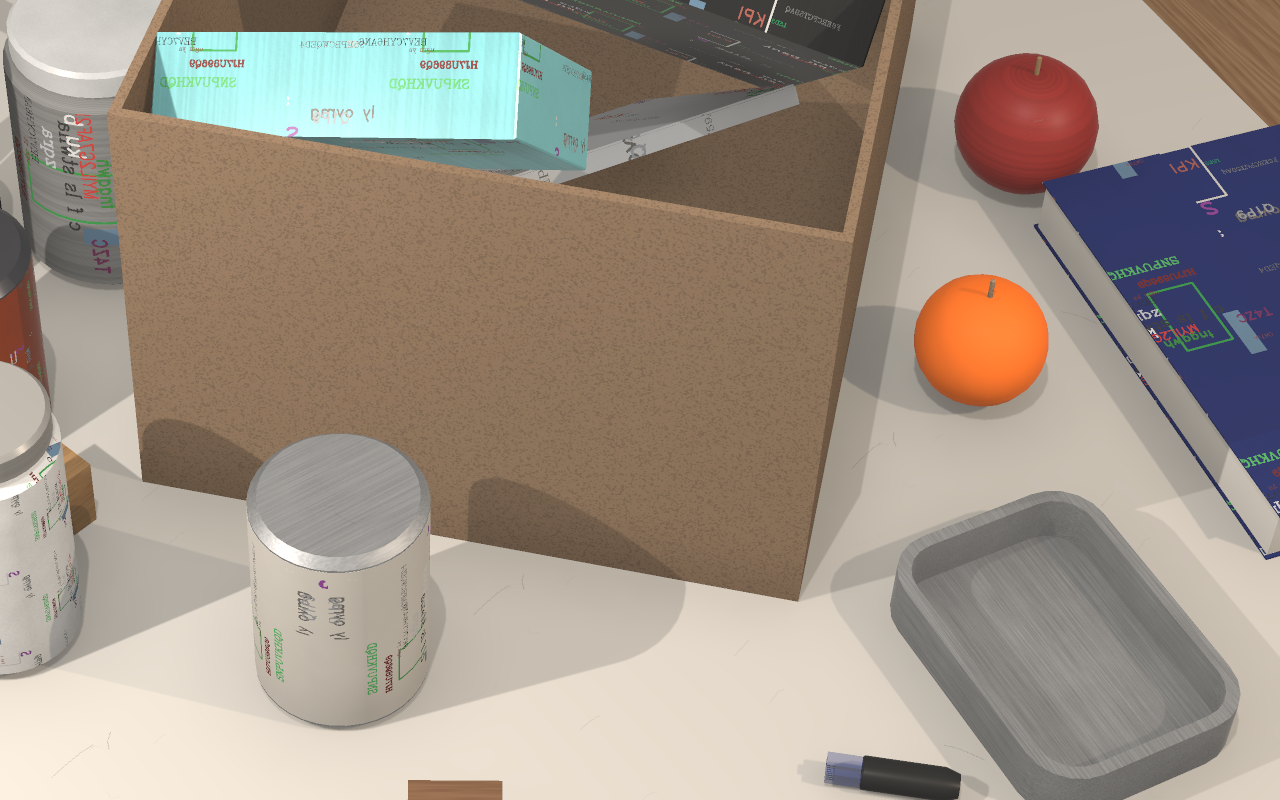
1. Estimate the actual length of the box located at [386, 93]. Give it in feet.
0.6 ft
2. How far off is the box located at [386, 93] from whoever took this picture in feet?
3.9 ft
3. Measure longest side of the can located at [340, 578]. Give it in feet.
0.4 ft
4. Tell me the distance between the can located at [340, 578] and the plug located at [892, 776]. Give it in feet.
0.8 ft
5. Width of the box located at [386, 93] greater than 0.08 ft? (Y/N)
Y
